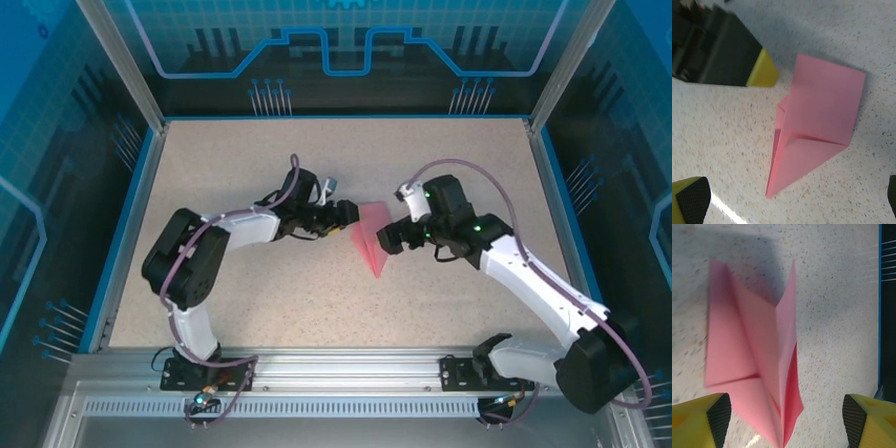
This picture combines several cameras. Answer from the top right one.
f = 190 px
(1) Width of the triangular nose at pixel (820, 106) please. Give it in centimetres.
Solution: 10.9 centimetres.
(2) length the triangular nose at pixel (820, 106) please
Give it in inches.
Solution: 6.1 inches.
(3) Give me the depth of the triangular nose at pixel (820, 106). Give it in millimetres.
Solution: 240 millimetres.
